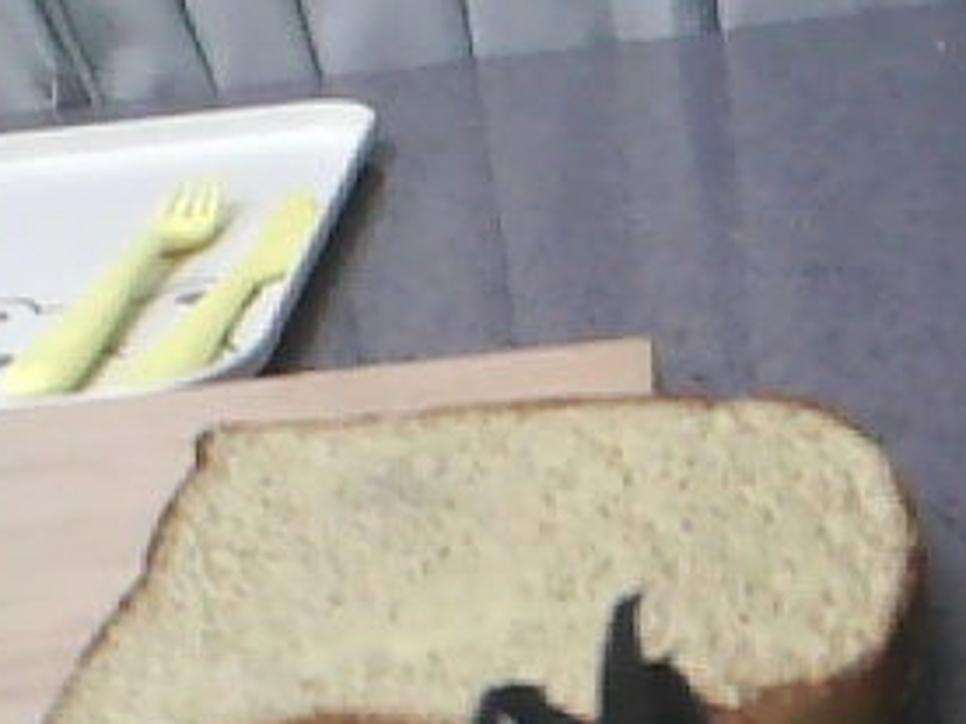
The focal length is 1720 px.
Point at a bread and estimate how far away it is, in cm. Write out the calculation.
Location: (351, 571)
Endpoints: (81, 655), (916, 567)
Size in pixels = sqrt((916 - 81)^2 + (655 - 567)^2) = 840 px
Real size ≈ 14.1 cm
Depth = focal length * real size / size in pixels = 1720 * 14.1 / 840 = 28.9 cm
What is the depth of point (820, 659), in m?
0.262
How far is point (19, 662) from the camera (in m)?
0.326
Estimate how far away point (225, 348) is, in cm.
49.2
